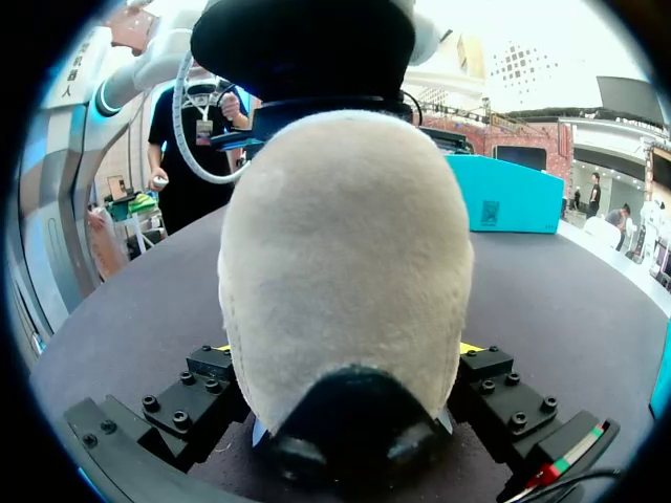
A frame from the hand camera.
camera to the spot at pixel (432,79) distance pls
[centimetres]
350.4 cm
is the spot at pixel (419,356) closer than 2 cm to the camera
No
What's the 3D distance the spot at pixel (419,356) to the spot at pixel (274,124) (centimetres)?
10.8 cm
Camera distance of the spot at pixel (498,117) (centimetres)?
389.0 cm
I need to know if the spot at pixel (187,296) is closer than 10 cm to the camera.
No
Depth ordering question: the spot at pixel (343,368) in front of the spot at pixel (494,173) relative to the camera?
Yes
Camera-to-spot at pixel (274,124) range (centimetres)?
8.4 cm
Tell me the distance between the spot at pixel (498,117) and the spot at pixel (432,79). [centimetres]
206.3 cm
